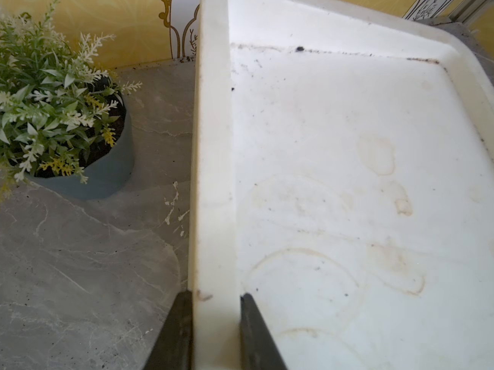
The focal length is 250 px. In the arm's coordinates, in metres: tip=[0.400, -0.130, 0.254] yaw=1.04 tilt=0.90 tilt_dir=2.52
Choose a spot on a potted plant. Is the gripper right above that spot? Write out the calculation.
Potted plant: at (33, 111)
Spot straight below the gripper: (210, 308)
Offset right in the image ~ -0.125 m
Offset up in the image ~ 0.119 m
Image right, in the arm's axes = (cos(yaw), sin(yaw)) = (cos(1.04), sin(1.04)) = (0.506, 0.862)
Image up, in the arm's axes = (-sin(yaw), cos(yaw)) = (-0.862, 0.506)
Move = offset right * image right + offset up * image up = -0.125 * (0.506, 0.862) + 0.119 * (-0.862, 0.506) = (-0.166, -0.048) m
Goal = tip + move = (0.400, -0.130) + (-0.166, -0.048) = (0.234, -0.178) m
Length of the move = sqrt((-0.166)**2 + (-0.048)**2) = 0.173 m
Lined up (within 0.02 m)? 0.173 >= 0.02, so no
